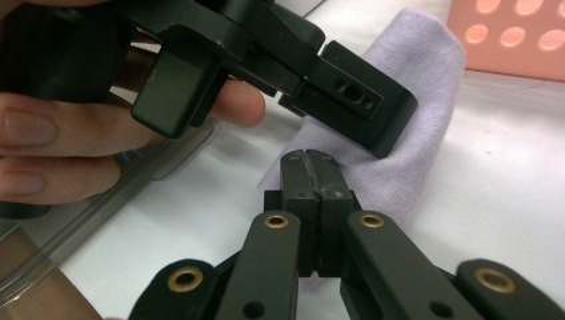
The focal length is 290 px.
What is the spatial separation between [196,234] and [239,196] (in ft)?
0.081

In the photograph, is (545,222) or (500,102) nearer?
(545,222)

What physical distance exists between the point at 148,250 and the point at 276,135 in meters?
0.081

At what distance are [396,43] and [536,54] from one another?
95 millimetres

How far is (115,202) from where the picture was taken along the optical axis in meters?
0.142

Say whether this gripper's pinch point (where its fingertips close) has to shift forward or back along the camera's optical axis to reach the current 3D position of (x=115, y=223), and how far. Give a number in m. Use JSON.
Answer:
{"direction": "forward", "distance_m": 0.025}

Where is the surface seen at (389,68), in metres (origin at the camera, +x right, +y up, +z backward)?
(0.036, 0.030, -0.095)

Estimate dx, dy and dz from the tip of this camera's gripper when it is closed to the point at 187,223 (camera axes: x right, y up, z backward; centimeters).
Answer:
(-5.1, -2.2, -1.8)

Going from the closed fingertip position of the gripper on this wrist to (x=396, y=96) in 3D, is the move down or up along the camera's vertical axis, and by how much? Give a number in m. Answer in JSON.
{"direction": "up", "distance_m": 0.024}

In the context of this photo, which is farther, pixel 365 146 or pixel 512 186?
pixel 512 186

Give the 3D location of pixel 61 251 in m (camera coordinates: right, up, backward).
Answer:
(-0.100, -0.042, -0.131)

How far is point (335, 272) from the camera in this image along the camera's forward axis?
73mm

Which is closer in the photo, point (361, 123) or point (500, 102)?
point (361, 123)

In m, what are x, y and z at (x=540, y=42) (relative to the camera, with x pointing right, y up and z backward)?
(0.120, 0.054, -0.133)

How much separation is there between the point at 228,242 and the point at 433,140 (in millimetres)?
87

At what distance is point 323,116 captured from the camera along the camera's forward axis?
0.264 ft

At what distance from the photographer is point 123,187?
5.69 inches

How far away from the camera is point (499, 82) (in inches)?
5.95

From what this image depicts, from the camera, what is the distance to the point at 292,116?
162mm

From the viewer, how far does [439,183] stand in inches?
4.75

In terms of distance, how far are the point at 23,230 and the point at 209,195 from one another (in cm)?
9.5

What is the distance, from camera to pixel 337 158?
0.098 metres

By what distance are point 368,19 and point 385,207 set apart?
0.175 meters

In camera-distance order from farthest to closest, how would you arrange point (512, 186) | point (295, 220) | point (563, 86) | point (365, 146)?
point (563, 86), point (512, 186), point (365, 146), point (295, 220)

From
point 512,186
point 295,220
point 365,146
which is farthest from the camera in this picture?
point 512,186

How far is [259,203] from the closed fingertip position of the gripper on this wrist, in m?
0.029

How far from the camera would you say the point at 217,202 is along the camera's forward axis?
13.4cm
